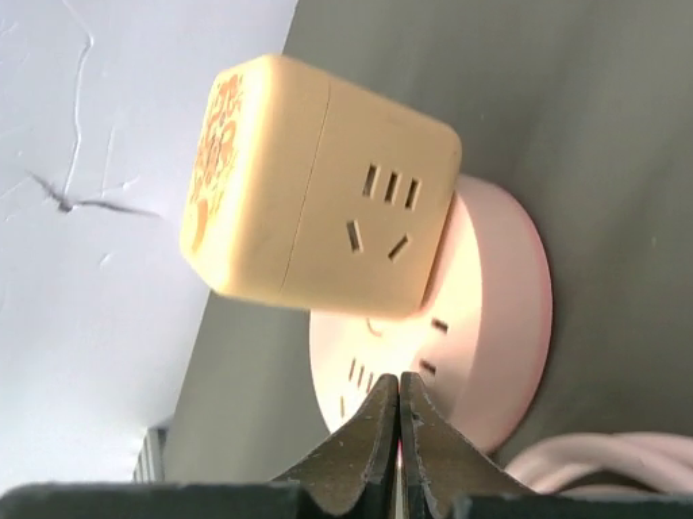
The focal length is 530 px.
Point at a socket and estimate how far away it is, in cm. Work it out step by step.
Location: (324, 179)
Endpoints: (293, 307), (346, 82)
Span in the image = √((346 - 293)² + (307 - 82)²) = 231 px
Actual span ≈ 5.5 cm
Distance from the camera = focal length × actual span / span in the image = 530 × 5.5 / 231 = 12.6 cm
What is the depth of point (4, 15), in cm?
34.7
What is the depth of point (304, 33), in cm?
33.8
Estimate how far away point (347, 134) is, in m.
0.12
